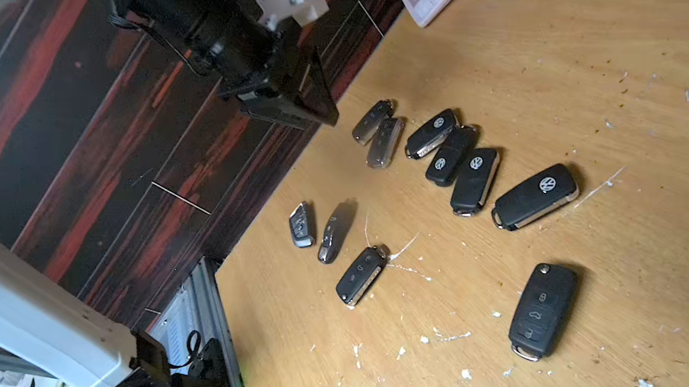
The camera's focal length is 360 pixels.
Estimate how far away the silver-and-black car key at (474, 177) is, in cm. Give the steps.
Real size ≈ 6.9 cm
Edge pixels: (462, 215), (485, 147)
Apparent size = √((485 − 462)² + (215 − 147)²) = 72 px
Depth = focal length × real size ÷ apparent size = 360 × 6.9 ÷ 72 = 34.5 cm
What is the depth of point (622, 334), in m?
0.241
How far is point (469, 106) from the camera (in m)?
0.420
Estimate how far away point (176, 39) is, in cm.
27.7
